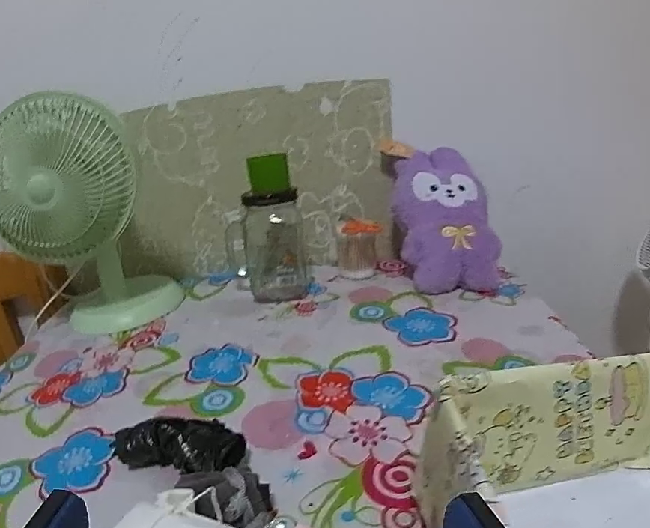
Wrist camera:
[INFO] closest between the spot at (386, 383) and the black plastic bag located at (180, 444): The black plastic bag located at (180, 444).
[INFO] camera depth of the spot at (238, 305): 0.597 meters.
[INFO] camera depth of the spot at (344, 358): 0.446 meters.
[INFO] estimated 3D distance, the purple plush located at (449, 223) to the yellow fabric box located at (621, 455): 0.381 meters.
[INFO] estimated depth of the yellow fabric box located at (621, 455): 0.246 meters.
